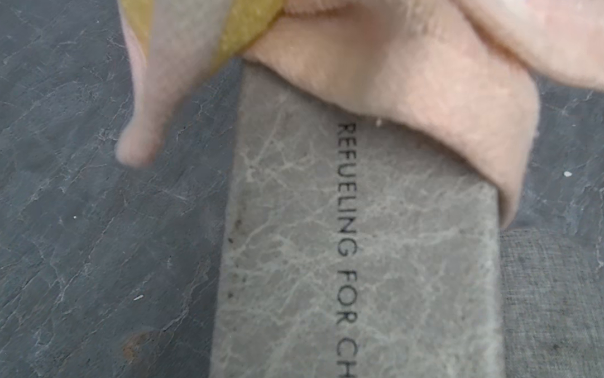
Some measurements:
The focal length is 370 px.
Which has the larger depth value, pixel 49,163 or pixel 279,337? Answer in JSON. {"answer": "pixel 49,163"}
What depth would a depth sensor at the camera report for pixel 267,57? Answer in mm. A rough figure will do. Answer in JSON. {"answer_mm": 104}
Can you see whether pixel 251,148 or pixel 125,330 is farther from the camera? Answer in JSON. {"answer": "pixel 125,330"}
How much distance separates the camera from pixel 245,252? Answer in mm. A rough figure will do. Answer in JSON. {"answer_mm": 93}
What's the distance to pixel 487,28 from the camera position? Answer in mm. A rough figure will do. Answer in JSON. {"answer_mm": 81}
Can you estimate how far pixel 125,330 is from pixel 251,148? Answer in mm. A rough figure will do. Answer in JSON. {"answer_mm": 170}
